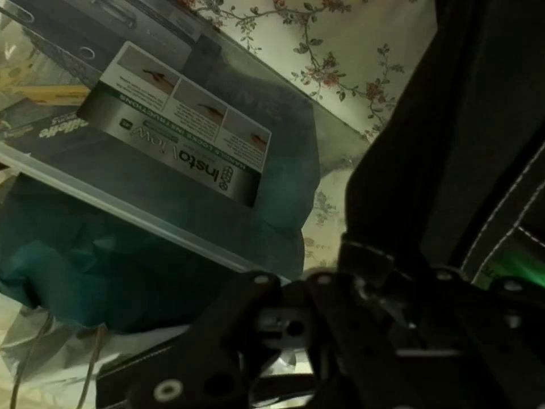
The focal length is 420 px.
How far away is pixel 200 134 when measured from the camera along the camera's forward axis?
1.210ft

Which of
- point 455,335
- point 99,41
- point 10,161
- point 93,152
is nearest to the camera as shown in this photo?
point 455,335

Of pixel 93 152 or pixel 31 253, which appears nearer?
pixel 93 152

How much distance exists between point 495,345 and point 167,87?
0.34 m

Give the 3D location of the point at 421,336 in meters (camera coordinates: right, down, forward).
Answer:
(0.046, 0.041, 0.126)

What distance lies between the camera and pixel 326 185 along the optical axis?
60.4 centimetres

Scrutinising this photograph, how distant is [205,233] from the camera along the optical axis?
32.0 cm

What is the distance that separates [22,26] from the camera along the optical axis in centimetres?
34.6

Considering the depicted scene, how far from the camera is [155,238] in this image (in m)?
0.38

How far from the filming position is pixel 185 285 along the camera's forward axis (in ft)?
1.29

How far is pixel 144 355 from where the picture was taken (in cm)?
34.5

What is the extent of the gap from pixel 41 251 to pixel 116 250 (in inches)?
2.49

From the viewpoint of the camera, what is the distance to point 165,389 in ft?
0.28

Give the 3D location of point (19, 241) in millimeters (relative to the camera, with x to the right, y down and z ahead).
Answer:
(-223, 32, 390)

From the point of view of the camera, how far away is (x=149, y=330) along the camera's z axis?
36.1cm

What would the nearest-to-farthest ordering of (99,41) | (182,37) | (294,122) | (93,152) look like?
(93,152), (99,41), (182,37), (294,122)

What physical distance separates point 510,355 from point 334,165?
0.50 m

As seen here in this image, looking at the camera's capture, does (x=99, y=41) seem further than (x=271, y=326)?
Yes

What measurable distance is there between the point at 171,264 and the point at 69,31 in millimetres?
213

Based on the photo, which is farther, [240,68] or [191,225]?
[240,68]

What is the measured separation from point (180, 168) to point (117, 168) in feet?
0.16

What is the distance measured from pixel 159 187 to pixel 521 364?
277 mm

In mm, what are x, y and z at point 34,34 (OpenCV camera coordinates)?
(-190, -136, 353)
